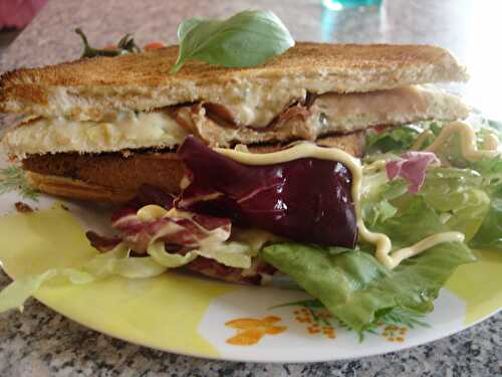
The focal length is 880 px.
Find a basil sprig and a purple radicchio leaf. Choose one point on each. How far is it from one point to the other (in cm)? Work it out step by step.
Basil sprig: at (233, 39), depth: about 28.8 cm
Purple radicchio leaf: at (273, 195), depth: about 24.8 cm
Offset in the image plane: about 5.2 cm
Depth offset = 28.8 - 24.8 = 4.0 cm
Distance = sqrt(offset in the image plane^2 + depth offset^2) = sqrt(5.2^2 + 4.0^2) = 6.6 cm
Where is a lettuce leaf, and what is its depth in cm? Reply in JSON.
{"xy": [368, 277], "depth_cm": 23.8}
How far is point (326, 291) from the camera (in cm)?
23.1
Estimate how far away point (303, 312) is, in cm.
23.2
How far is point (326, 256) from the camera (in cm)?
24.5
